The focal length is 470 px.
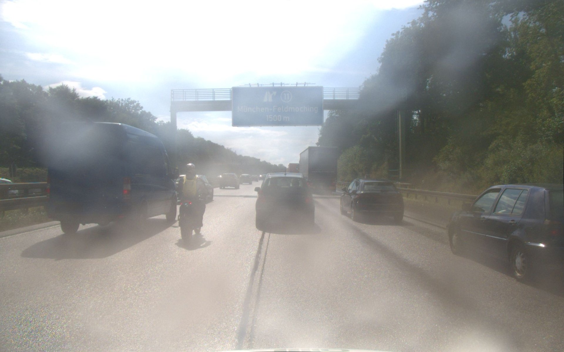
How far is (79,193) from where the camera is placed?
10.7m

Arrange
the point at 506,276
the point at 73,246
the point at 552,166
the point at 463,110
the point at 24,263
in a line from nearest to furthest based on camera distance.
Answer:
the point at 506,276, the point at 24,263, the point at 73,246, the point at 552,166, the point at 463,110

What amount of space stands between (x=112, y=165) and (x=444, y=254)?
24.3ft

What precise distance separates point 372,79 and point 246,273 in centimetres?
4581

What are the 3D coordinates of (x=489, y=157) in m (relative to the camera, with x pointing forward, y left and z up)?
(30.21, -12.93, 0.95)

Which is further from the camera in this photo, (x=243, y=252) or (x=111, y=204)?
(x=111, y=204)

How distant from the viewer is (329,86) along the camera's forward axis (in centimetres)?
4124

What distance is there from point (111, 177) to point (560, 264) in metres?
8.89

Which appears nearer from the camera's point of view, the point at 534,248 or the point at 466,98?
the point at 534,248

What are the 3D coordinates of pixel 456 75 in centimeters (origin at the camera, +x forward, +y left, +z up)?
(4562, -1632, 900)

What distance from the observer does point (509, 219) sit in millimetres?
7391

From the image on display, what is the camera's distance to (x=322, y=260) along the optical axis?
865 centimetres

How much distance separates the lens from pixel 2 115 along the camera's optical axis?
220 ft

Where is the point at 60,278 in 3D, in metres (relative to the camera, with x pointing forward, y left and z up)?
(6.76, 3.21, -1.44)

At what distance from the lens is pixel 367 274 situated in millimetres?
7415

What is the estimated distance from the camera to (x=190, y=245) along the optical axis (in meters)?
10.3

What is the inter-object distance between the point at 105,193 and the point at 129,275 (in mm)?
4090

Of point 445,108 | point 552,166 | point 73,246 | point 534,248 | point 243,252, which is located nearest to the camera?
point 534,248

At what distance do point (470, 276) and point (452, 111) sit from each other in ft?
148

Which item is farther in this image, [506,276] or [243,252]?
[243,252]

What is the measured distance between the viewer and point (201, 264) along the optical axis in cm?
821

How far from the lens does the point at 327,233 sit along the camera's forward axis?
501 inches

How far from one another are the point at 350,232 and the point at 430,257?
3916mm
